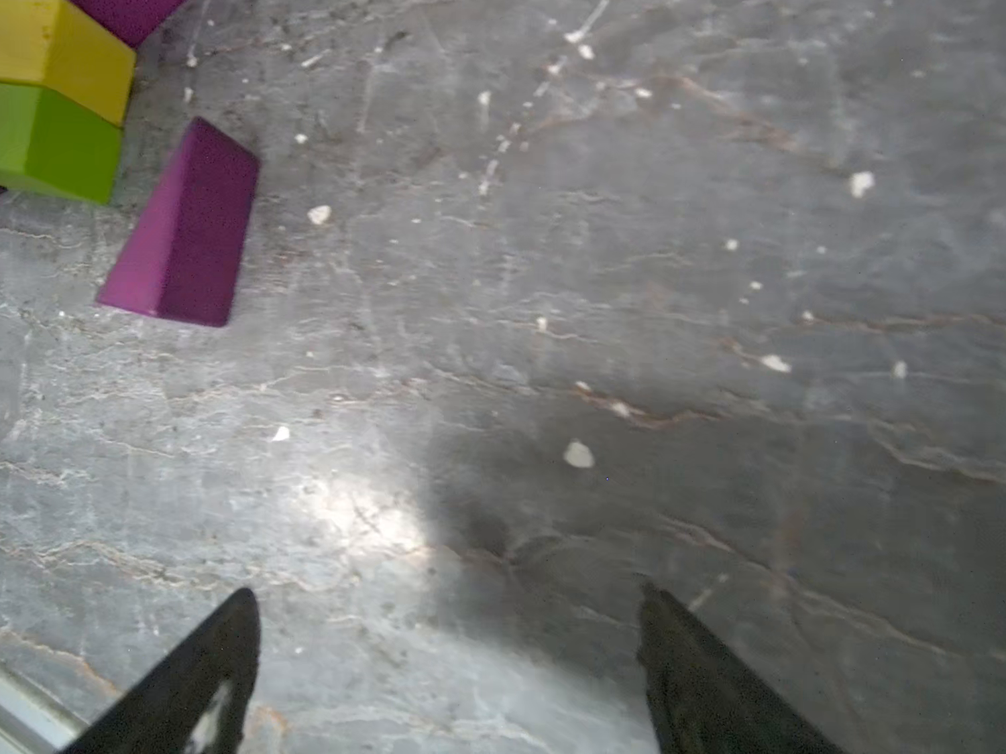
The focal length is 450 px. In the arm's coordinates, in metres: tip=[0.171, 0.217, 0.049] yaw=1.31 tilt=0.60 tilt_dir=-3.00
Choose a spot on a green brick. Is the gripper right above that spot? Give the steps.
Green brick: pixel (13, 135)
Going straight down, the gripper lands at: (496, 546)
Offset right in the image: about -0.159 m
Offset up in the image: about 0.122 m
Image right, in the arm's axes = (cos(yaw), sin(yaw)) = (cos(1.31), sin(1.31)) = (0.258, 0.966)
Image up, in the arm's axes = (-sin(yaw), cos(yaw)) = (-0.966, 0.258)
Move = offset right * image right + offset up * image up = -0.159 * (0.258, 0.966) + 0.122 * (-0.966, 0.258) = (-0.159, -0.122) m
Target = tip + move = (0.171, 0.217) + (-0.159, -0.122) = (0.012, 0.095) m
Length of the move = sqrt((-0.159)^2 + (-0.122)^2) = 0.200 m
Lined up (within 0.02 m)? 0.200 >= 0.02, so no
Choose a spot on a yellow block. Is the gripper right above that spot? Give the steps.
Yellow block: pixel (9, 37)
Going straight down, the gripper lands at: (496, 546)
Offset right in the image: about -0.164 m
Offset up in the image: about 0.156 m
Image right, in the arm's axes = (cos(yaw), sin(yaw)) = (cos(1.31), sin(1.31)) = (0.258, 0.966)
Image up, in the arm's axes = (-sin(yaw), cos(yaw)) = (-0.966, 0.258)
Move = offset right * image right + offset up * image up = -0.164 * (0.258, 0.966) + 0.156 * (-0.966, 0.258) = (-0.193, -0.118) m
Target = tip + move = (0.171, 0.217) + (-0.193, -0.118) = (-0.022, 0.099) m
Length of the move = sqrt((-0.193)^2 + (-0.118)^2) = 0.226 m
Lined up (within 0.02 m)? 0.226 >= 0.02, so no
